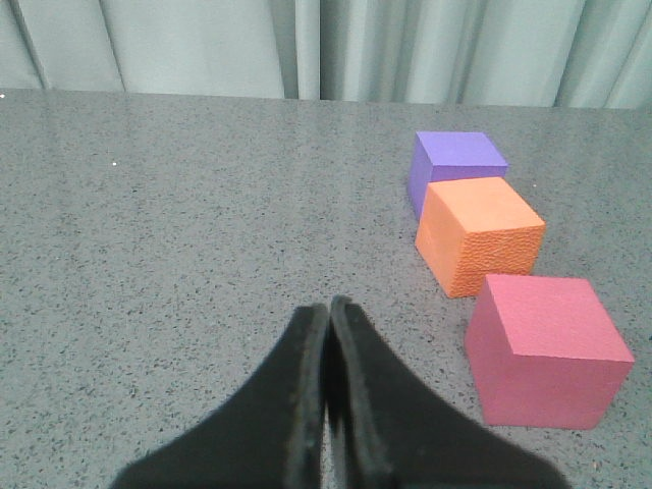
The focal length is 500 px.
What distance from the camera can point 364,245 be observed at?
400mm

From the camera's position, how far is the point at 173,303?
0.338m

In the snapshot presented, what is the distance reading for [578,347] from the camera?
247 millimetres

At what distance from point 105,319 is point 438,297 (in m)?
0.225

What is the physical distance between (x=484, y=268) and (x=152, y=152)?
0.342 m

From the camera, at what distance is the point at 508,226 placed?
1.072 feet

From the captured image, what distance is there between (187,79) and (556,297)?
50.8cm

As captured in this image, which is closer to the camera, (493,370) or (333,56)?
(493,370)

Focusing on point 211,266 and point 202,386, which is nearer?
point 202,386

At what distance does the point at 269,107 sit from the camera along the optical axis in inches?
23.99

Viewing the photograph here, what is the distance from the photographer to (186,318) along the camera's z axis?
327 millimetres

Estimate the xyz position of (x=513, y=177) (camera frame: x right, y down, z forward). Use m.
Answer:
(0.186, -0.044, 0.498)

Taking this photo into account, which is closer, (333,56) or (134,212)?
(134,212)

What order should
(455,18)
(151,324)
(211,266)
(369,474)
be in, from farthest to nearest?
(455,18) → (211,266) → (151,324) → (369,474)

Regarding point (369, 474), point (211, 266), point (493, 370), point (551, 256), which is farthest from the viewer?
point (551, 256)

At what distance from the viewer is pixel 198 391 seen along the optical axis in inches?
11.15

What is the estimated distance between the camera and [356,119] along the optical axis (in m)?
0.594

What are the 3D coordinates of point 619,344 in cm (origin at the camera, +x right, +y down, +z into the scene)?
(14.5, 6.1, 24.9)

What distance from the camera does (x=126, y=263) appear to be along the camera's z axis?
36.9 centimetres

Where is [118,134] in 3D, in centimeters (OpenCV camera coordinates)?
(-22.1, -9.2, 53.3)

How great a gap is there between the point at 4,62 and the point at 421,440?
2.309 feet

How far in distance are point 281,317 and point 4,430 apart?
0.161 metres

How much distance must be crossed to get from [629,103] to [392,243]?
463 millimetres
